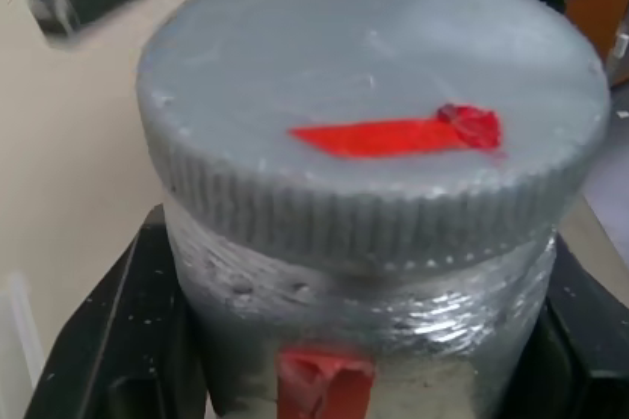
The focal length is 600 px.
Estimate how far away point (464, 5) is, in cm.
6.6
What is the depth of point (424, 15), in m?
0.064
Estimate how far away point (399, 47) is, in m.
0.060
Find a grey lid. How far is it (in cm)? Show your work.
Position in the image: (345, 40)
Edge pixels: (141, 114), (607, 114)
Size in the image = 607 - 141 = 466 px
Actual size ≈ 4.4 cm
Distance from the camera = focal length · actual size / size in the image = 600 · 4.4 / 466 = 5.7 cm
